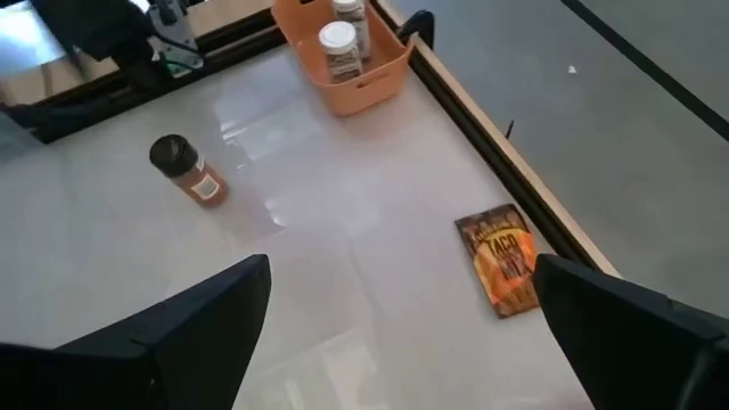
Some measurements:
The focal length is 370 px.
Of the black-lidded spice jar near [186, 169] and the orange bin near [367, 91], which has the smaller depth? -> the black-lidded spice jar
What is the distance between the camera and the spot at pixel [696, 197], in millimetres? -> 1335 millimetres
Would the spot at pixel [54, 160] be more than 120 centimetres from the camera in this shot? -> no
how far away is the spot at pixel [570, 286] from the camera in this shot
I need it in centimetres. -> 9.0 centimetres
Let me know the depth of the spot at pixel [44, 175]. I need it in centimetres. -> 53.5 centimetres
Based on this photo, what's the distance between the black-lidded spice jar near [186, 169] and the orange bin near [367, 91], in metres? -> 0.245 metres
